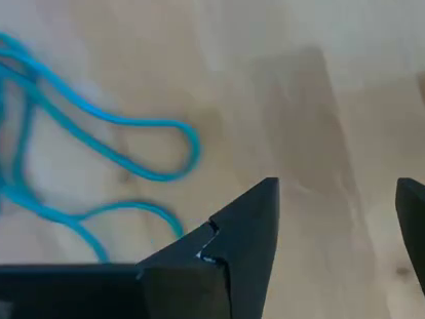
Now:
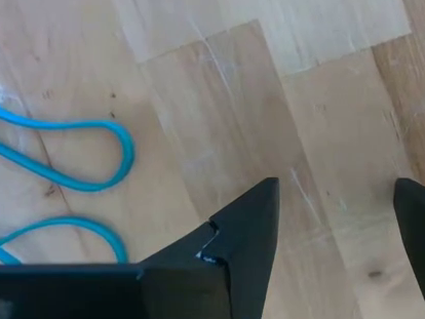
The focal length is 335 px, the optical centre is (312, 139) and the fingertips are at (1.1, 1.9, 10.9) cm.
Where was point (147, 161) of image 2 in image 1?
[211, 158]
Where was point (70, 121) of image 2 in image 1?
[148, 120]
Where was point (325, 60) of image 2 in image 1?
[376, 81]
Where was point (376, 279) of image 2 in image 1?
[403, 276]
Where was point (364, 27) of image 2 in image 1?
[413, 57]
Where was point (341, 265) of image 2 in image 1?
[373, 261]
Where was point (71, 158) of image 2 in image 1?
[146, 151]
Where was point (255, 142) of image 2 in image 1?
[306, 146]
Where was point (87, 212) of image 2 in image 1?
[154, 199]
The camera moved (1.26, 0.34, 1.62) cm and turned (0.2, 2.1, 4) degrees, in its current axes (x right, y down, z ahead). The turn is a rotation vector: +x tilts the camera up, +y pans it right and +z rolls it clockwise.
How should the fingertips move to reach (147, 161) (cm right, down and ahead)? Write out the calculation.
In image 1: (211, 158)
Lens distortion: small
With the camera's turn undone = (211, 158) rotated by (-0.2, -2.1, -4) degrees = (199, 167)
Shift in x = 199 - 147 = 52 px
Pixels from centre = 199 - 312 = -113 px
Depth = (focal length × move right - pixels from centre × move ahead) / shift = (335 × 1.26 - (-113) × 1.62) / 52 = (422.1 - (-183.06)) / 52 = 605.16 / 52 = 11.6 cm
Right of the camera = (x - centre x) × depth / focal length = (147 - 312) × 11.6 / 335 = -5.7 cm
Down from the camera = (y - centre y) × depth / focal length = (161 - 139) × 11.6 / 335 = 0.8 cm
From the fingertips = (right, down, depth) - fingertips = (-5.7, 0.8, 11.6) - (1.1, 1.9, 10.9) = (-6.8, -1.1, 0.7) cm
Between the fingers? no
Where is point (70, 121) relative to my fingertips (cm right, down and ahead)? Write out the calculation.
In image 1: (148, 120)
Lens distortion: small
With the camera's turn undone = (148, 120) rotated by (-0.2, -2.1, -4) degrees = (132, 133)
Shift in x = 132 - 70 = 62 px
Pixels from centre = 132 - 312 = -180 px
Depth = (focal length × move right - pixels from centre × move ahead) / shift = (335 × 1.26 - (-180) × 1.62) / 62 = (422.1 - (-291.6)) / 62 = 713.7 / 62 = 11.5 cm
Right of the camera = (x - centre x) × depth / focal length = (70 - 312) × 11.5 / 335 = -8.3 cm
Down from the camera = (y - centre y) × depth / focal length = (121 - 139) × 11.5 / 335 = -0.6 cm
From the fingertips = (right, down, depth) - fingertips = (-8.3, -0.6, 11.5) - (1.1, 1.9, 10.9) = (-9.4, -2.5, 0.6) cm
Between the fingers? no
